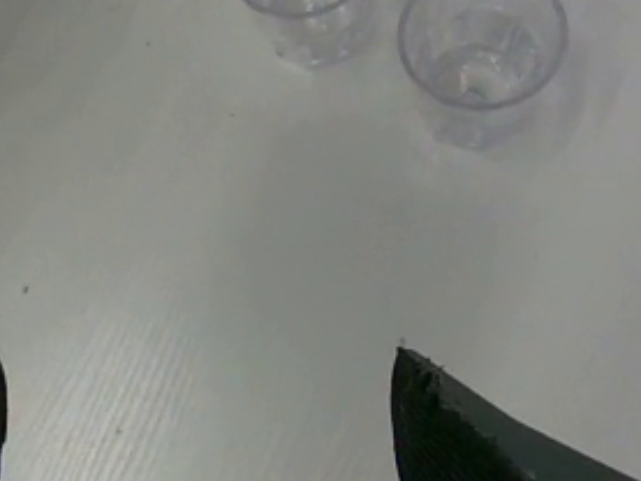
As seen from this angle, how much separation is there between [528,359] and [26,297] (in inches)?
9.12

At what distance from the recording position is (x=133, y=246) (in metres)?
0.42

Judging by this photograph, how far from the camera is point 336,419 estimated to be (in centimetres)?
39.8

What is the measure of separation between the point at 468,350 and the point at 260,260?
0.329 feet

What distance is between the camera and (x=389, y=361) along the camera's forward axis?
0.40 metres

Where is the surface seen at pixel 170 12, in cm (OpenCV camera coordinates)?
(-7.7, -11.5, 45.3)

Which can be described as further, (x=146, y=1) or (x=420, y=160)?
(x=146, y=1)

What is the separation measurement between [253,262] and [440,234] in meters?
0.09

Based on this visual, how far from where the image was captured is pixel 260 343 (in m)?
0.41

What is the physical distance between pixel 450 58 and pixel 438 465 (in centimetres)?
32.9

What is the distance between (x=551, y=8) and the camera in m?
0.37

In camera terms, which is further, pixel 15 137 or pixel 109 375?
pixel 15 137

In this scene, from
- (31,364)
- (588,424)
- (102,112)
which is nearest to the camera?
(588,424)

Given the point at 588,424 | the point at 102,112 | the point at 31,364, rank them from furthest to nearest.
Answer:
the point at 102,112 → the point at 31,364 → the point at 588,424

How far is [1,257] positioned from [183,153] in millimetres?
104

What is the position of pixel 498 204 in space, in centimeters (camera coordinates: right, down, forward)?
(7.8, -1.6, 41.5)

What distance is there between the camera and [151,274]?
421 millimetres

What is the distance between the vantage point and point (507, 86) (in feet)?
1.38

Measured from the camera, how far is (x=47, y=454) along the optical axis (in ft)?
1.33

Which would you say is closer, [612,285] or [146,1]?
[612,285]

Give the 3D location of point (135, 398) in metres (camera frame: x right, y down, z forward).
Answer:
(-0.085, 0.073, 0.407)

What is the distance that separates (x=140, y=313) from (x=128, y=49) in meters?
0.14

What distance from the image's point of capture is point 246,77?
1.447ft
